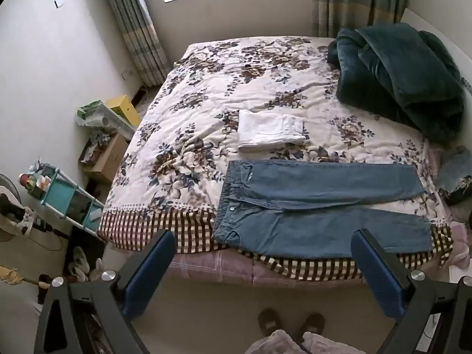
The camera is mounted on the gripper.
<question>If the camera pans steadily, which direction, left or right, makes the open brown cardboard box at (105,154) drop out of view soonest?</question>
<answer>right</answer>
<question>Does the part of the faded blue denim pants at (313,206) lie within pixel columns 0 to width / 2?</question>
<answer>no</answer>
